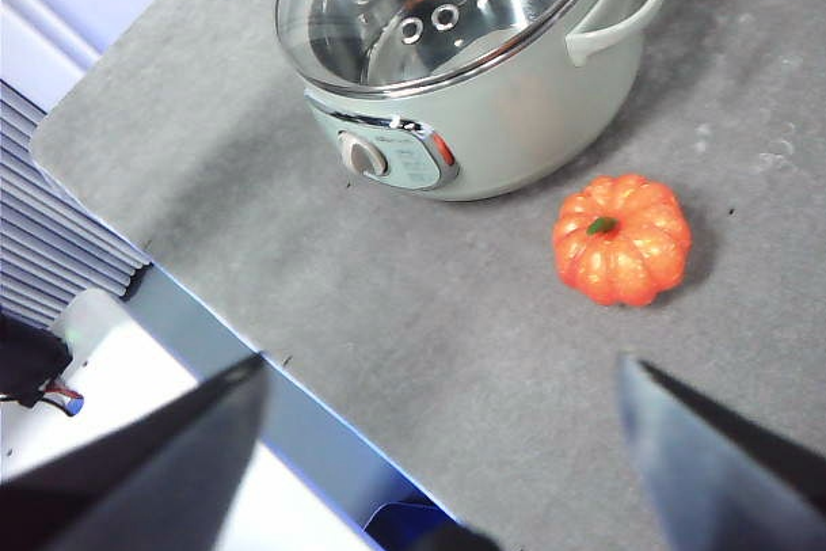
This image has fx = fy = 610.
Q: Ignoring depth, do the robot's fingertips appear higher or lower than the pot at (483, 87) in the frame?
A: Lower.
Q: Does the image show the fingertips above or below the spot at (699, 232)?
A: Below.
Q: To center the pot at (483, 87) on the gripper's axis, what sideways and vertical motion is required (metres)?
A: Right 0.023 m and up 0.032 m.
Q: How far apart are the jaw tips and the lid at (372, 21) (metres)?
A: About 0.441 m.
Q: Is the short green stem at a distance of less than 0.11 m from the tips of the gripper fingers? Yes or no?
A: No.
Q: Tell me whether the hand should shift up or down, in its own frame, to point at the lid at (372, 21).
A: Up.
